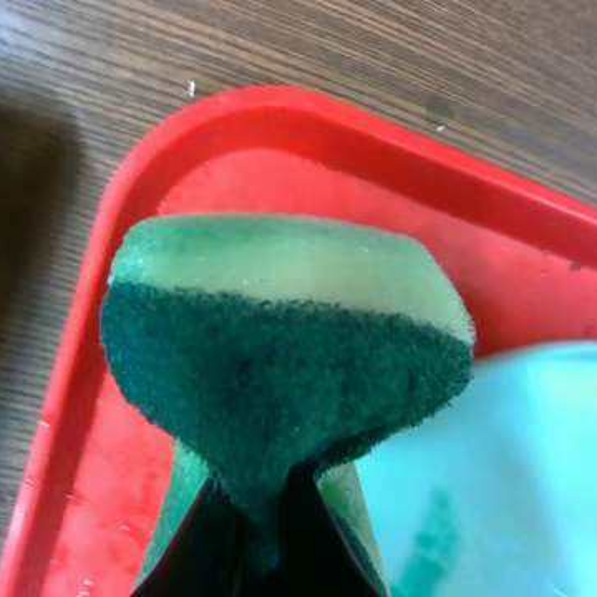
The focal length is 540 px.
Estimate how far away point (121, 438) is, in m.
0.162
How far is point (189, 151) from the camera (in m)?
0.145
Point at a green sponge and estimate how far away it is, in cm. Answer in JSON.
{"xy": [289, 339], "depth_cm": 7.5}
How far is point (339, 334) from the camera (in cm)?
7.5
